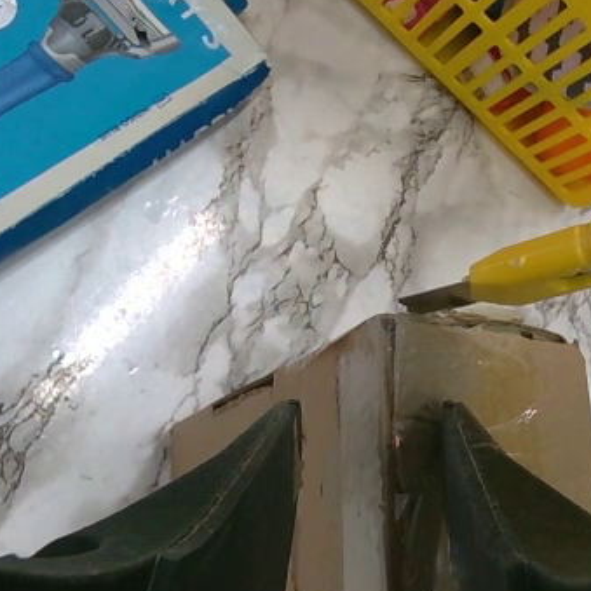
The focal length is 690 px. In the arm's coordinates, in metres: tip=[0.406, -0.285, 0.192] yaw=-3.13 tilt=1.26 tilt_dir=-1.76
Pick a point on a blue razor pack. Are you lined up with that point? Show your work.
Blue razor pack: at (30, 53)
Where the gripper would land if lowered straight down: (367, 418)
Gap right in the picture ≈ -0.082 m
Gap up in the picture ≈ 0.169 m
Picture right, in the arm's axes = (cos(yaw), sin(yaw)) = (cos(-3.13), sin(-3.13)) = (-1.000, -0.012)
Picture up, in the arm's axes = (-sin(yaw), cos(yaw)) = (0.012, -1.000)
Move = gap right × picture right + gap up × picture up = -0.082 × (-1.000, -0.012) + 0.169 × (0.012, -1.000) = (0.084, -0.168) m
New position = tip + move = (0.406, -0.285) + (0.084, -0.168) = (0.490, -0.453) m
Length of the move = √(0.084² + (-0.168)²) = 0.188 m
Lined up (within 0.02 m)? 0.188 ≥ 0.02, so no
